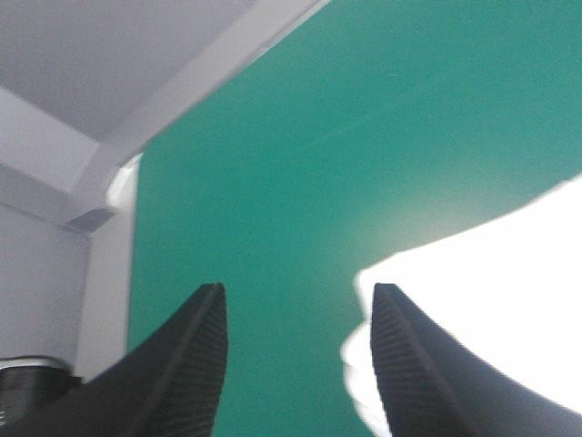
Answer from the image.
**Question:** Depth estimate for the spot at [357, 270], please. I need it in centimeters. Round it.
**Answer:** 32

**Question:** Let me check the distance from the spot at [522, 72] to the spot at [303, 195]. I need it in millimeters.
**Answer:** 185

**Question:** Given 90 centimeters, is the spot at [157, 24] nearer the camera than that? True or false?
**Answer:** True

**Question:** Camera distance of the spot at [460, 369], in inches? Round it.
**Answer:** 3

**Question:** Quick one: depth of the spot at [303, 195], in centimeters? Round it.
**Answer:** 38

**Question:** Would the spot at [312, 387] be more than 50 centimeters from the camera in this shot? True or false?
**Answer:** False

